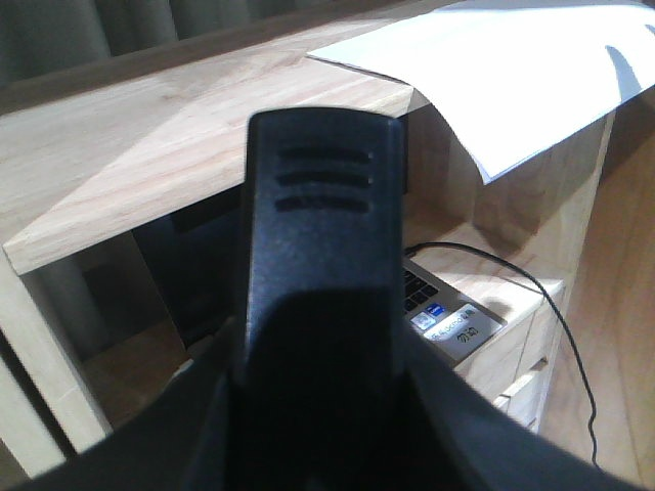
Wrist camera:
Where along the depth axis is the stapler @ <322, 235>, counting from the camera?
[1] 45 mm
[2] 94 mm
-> [2]
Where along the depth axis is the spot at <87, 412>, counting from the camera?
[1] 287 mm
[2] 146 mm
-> [1]
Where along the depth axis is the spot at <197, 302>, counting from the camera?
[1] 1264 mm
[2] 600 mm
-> [2]
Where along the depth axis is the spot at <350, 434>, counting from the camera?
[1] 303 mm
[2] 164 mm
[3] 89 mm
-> [3]
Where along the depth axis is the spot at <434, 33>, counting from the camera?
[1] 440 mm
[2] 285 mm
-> [1]
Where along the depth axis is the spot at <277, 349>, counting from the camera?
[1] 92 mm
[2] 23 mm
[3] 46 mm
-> [1]
